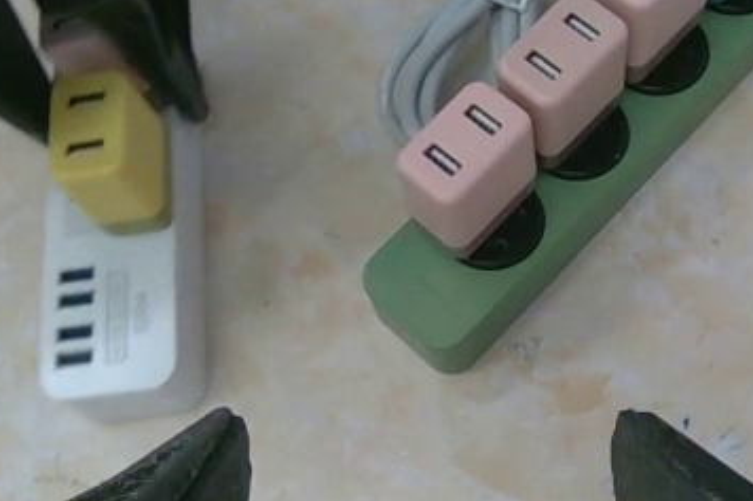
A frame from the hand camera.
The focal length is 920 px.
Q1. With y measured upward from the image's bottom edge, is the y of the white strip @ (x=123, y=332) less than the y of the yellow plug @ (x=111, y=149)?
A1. yes

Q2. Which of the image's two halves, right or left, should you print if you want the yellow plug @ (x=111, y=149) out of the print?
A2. right

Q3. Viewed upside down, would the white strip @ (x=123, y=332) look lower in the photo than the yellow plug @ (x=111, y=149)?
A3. no

